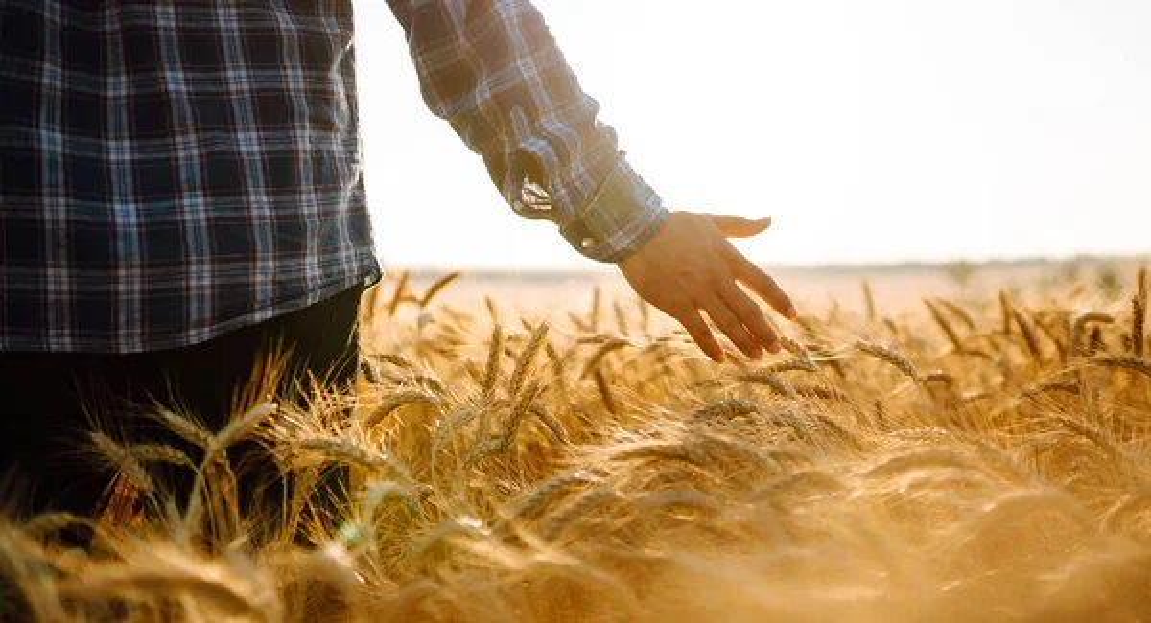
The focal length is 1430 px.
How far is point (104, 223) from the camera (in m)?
1.338
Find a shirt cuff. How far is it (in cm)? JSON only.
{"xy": [616, 217], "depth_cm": 150.0}
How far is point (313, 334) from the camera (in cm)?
147.7
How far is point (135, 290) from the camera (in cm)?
134.9
